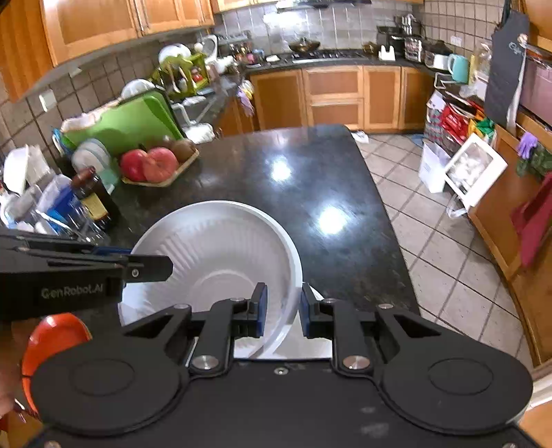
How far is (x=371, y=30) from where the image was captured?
2158mm

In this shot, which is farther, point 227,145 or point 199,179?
point 227,145

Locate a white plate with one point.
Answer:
(317, 345)

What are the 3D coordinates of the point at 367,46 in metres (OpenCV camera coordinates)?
(0.929, -2.034, 2.262)

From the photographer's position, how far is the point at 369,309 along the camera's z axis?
0.28 metres

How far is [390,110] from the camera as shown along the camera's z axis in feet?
7.68

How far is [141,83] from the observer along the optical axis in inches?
41.45

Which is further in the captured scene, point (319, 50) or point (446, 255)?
point (319, 50)

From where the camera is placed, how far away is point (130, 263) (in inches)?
5.20

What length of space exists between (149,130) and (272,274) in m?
0.67

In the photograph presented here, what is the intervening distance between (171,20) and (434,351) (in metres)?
1.82

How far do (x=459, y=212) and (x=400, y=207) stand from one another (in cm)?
46.6

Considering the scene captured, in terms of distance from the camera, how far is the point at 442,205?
5.705 feet

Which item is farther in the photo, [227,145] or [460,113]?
[460,113]

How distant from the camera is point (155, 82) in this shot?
153.0 centimetres

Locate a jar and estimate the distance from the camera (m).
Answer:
(95, 195), 0.406 m

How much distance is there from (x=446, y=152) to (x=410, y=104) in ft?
2.78

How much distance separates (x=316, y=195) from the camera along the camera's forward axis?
43.8 cm

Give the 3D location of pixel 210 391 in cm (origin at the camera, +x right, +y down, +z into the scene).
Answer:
(-1.6, 3.6, 4.6)

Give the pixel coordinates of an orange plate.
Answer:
[52, 336]

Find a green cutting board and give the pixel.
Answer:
(124,124)
